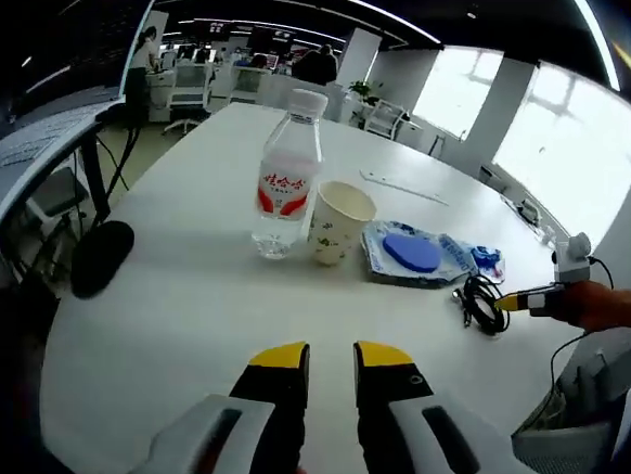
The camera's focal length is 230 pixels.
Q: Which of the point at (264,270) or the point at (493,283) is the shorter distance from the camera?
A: the point at (264,270)
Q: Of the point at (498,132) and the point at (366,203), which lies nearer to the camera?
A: the point at (366,203)
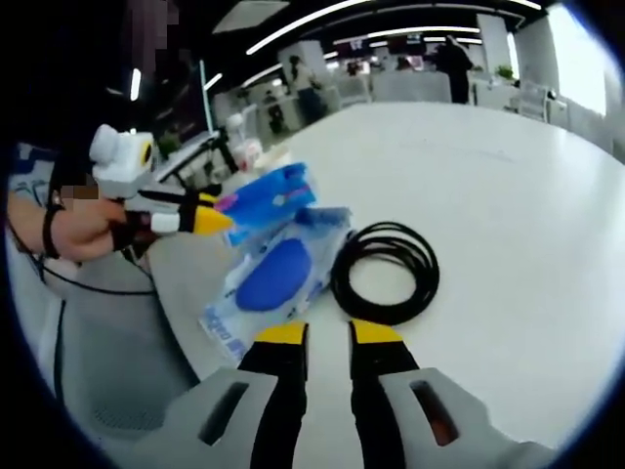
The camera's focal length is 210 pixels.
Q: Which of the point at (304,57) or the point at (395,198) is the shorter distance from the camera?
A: the point at (395,198)
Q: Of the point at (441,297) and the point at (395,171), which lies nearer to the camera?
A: the point at (441,297)
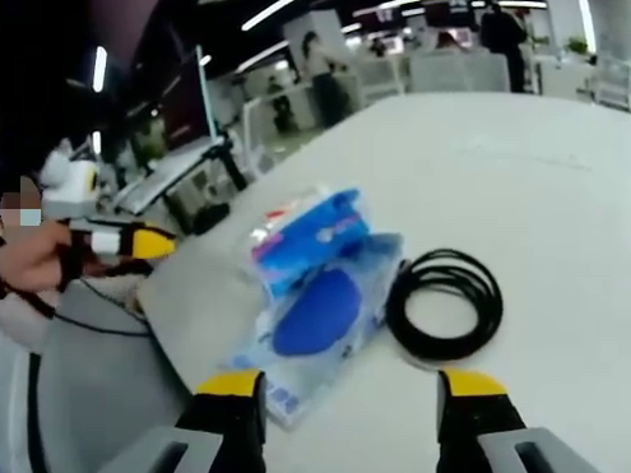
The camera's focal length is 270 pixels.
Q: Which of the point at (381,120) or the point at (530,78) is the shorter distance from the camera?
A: the point at (381,120)
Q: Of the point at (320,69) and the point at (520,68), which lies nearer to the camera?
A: the point at (520,68)
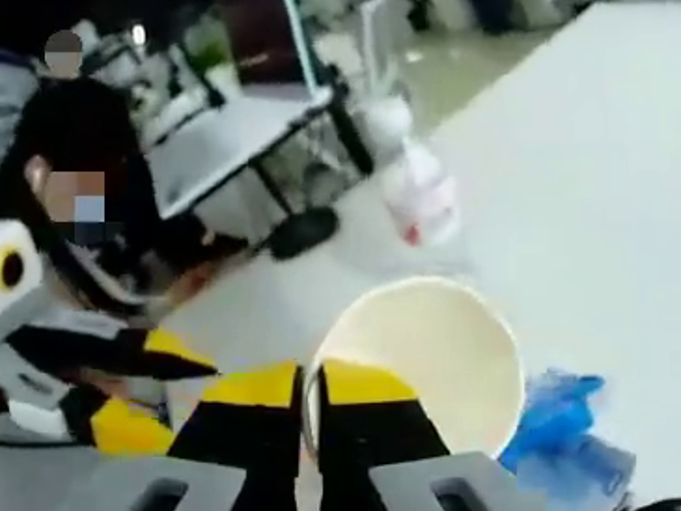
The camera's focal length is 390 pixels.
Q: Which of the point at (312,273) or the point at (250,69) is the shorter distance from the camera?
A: the point at (312,273)
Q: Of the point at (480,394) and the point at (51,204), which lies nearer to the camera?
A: the point at (480,394)
